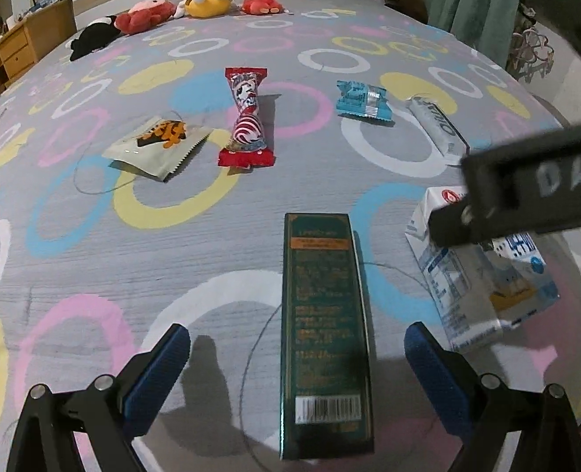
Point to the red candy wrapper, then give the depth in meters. x=248, y=120, 0.185 m
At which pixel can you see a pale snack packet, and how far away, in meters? x=158, y=147, 0.181 m
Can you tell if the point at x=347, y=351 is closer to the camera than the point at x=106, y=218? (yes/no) yes
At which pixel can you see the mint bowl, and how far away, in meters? not found
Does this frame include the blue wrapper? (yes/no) yes
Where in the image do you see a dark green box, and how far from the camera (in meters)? x=325, y=332, 0.104 m
